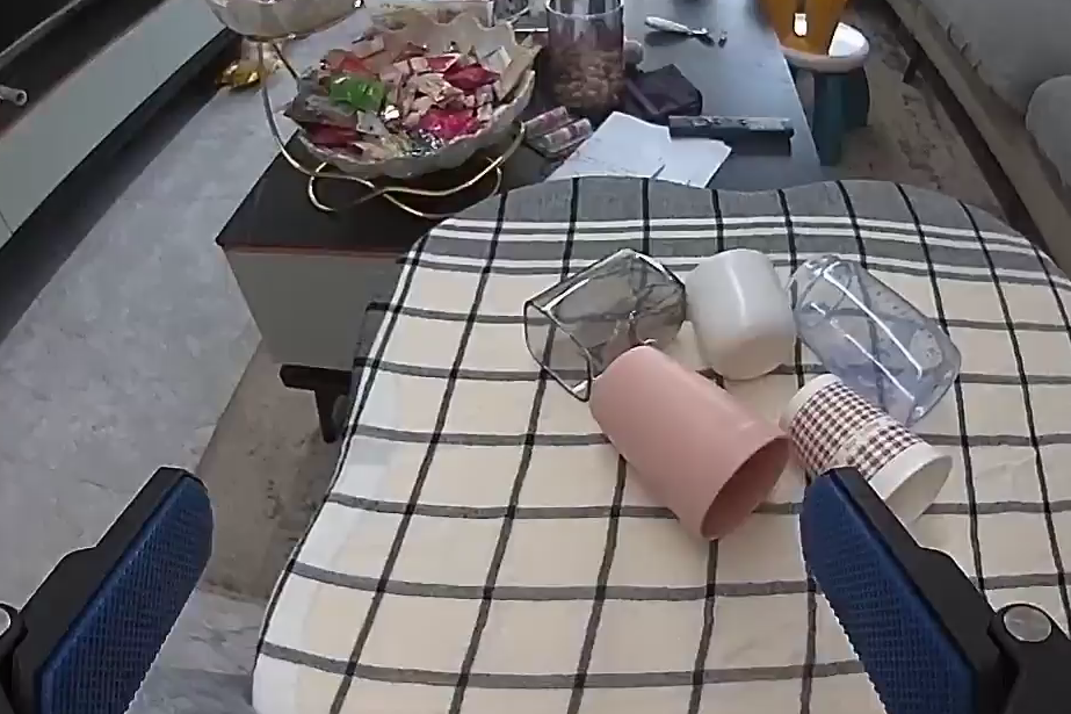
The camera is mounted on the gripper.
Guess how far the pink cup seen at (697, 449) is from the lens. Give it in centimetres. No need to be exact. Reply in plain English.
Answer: Its depth is about 36 cm.
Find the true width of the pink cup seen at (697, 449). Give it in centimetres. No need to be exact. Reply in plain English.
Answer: Approximately 7 cm.
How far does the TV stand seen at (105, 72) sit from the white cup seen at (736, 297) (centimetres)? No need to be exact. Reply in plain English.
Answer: Roughly 168 cm.
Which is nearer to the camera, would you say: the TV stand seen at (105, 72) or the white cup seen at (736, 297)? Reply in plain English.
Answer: The white cup sits closer.
